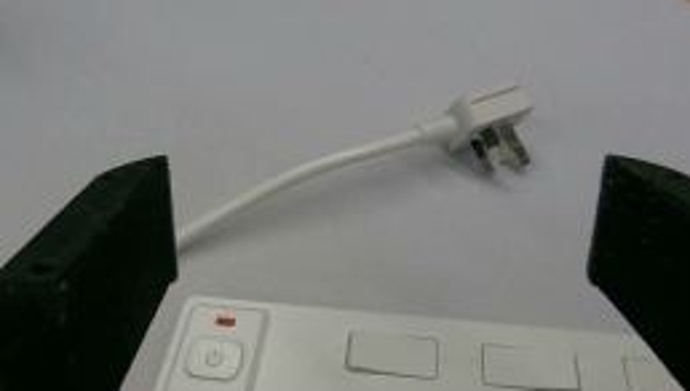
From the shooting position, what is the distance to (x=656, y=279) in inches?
3.53

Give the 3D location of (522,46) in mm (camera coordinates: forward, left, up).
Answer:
(339, -105, 88)

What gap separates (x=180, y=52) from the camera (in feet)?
1.165

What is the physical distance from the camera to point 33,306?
0.215ft

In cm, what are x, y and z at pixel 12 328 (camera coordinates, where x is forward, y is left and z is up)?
(6.6, 3.8, -1.5)

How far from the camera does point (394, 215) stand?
0.264 m

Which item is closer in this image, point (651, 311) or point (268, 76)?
point (651, 311)

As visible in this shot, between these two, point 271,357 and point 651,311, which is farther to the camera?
point 271,357

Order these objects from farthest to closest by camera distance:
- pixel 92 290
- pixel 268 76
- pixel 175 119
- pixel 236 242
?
1. pixel 268 76
2. pixel 175 119
3. pixel 236 242
4. pixel 92 290

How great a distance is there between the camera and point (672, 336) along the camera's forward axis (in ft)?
0.288

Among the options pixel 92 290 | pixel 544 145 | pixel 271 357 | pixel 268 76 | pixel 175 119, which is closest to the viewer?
pixel 92 290

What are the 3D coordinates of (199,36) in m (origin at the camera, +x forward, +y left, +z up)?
(0.366, 0.094, 0.103)

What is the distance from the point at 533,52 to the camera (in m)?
0.335

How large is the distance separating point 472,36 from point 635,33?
96 millimetres

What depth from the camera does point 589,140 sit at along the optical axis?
11.33 inches

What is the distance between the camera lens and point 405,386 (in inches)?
7.44

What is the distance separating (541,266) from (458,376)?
0.244 ft

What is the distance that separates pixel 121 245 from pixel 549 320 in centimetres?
18.6

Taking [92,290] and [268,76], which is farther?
[268,76]

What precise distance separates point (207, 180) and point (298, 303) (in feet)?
0.276

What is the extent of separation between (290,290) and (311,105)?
0.115 metres

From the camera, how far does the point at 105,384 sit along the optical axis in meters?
0.077
